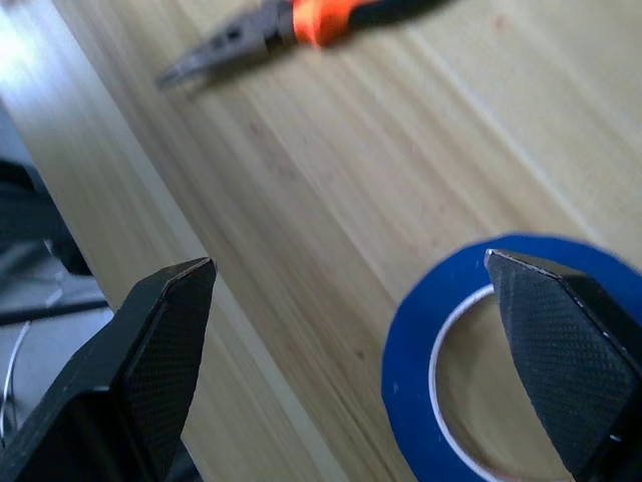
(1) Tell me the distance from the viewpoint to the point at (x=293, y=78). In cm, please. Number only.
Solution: 19.0
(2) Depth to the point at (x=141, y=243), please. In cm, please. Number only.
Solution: 18.8
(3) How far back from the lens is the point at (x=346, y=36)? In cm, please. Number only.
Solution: 19.0
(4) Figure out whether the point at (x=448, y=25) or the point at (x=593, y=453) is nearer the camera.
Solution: point at (x=593, y=453)
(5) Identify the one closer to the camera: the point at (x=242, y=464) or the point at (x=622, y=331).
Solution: point at (x=622, y=331)
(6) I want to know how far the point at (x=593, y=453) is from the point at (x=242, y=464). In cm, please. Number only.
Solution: 13.6
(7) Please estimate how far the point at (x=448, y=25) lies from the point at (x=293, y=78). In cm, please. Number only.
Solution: 7.7
